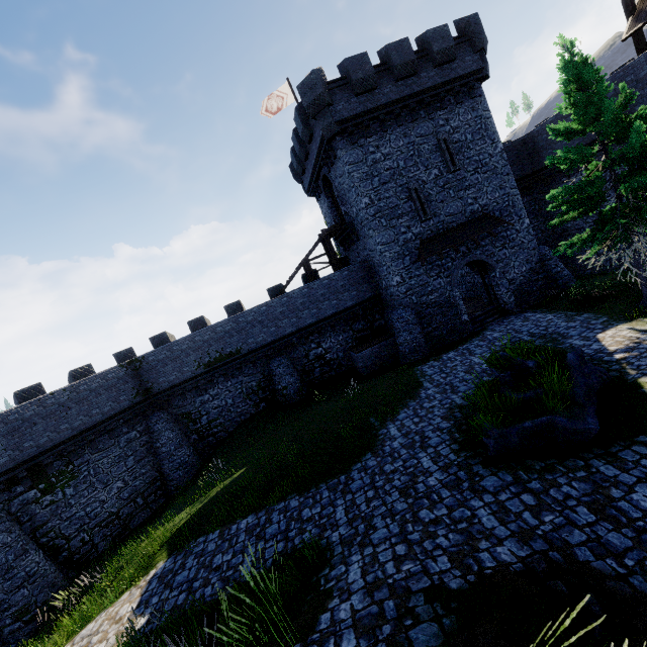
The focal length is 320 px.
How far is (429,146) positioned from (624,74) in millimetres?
9536

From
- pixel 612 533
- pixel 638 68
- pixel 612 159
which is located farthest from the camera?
pixel 638 68

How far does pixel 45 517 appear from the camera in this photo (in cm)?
1611

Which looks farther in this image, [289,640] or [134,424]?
[134,424]

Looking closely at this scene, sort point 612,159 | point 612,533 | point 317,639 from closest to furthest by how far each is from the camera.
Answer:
point 317,639 < point 612,533 < point 612,159

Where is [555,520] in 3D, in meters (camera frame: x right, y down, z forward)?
(4.28, 3.63, 5.96)

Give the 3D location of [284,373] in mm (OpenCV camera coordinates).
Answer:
(-2559, 3290, 21266)

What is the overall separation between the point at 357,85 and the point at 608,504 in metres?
20.4

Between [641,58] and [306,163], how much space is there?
61.3 feet

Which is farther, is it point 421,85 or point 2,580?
point 421,85

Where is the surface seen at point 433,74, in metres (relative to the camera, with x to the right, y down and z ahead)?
(6.33, -14.37, 18.66)

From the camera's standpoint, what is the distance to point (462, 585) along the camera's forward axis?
16.1ft

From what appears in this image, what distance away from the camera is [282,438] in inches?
637

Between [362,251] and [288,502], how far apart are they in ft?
54.2

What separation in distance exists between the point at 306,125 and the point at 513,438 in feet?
65.8

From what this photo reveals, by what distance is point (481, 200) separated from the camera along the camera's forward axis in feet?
65.6

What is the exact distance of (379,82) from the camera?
717 inches

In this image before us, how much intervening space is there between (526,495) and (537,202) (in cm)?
2401

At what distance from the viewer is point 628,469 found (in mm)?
6535

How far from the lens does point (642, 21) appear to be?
15.0m

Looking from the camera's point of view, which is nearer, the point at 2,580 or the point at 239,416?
the point at 2,580

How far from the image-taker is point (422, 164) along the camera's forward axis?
1931cm

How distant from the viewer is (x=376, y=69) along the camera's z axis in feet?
59.6
